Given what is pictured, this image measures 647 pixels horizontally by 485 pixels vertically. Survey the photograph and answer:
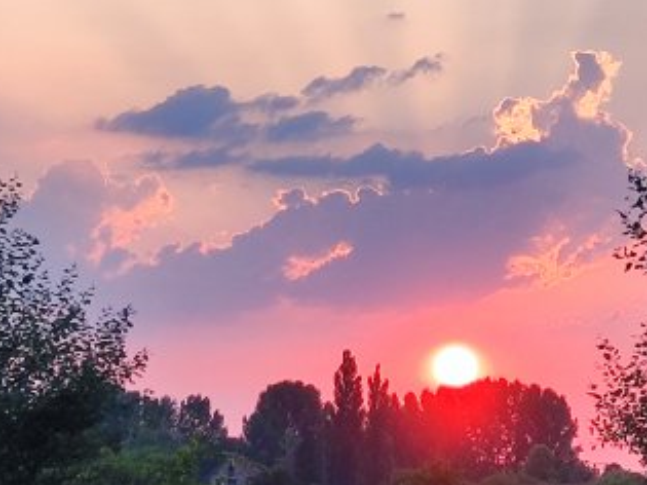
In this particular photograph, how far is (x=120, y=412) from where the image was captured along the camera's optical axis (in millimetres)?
23743

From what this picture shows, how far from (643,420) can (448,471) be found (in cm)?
3605

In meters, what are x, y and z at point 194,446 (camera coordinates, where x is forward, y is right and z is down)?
(24.53, -2.45, 3.88)

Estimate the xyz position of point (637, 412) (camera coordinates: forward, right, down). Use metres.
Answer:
(19.18, 4.79, 2.58)

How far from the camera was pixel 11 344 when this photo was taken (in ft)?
74.0

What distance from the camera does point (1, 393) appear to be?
22.1m

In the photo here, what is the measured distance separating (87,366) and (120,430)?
2714 millimetres

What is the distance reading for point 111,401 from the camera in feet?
75.0

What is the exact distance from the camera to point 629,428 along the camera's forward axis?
1927cm

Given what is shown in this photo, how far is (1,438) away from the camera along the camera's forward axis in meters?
21.8

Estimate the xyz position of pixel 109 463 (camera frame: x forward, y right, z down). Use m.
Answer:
(23.74, -3.90, 4.03)

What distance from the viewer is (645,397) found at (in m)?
19.2

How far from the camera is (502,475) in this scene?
79.5 meters

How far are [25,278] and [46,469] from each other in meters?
3.41

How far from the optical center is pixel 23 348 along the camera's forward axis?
2263cm
